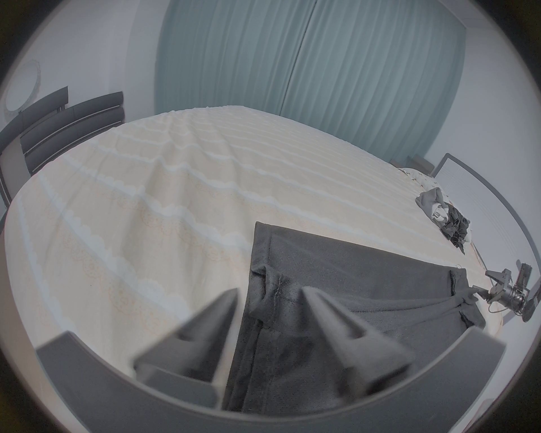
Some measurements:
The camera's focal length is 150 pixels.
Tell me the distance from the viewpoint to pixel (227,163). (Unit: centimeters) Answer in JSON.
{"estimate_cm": 23.0}
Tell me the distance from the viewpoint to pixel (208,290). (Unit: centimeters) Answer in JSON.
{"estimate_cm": 9.9}
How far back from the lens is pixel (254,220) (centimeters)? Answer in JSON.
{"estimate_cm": 16.4}
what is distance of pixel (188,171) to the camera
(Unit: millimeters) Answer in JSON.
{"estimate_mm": 188}
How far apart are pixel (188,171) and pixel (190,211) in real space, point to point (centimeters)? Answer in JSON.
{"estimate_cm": 8.2}
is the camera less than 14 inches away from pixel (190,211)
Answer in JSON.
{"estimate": true}
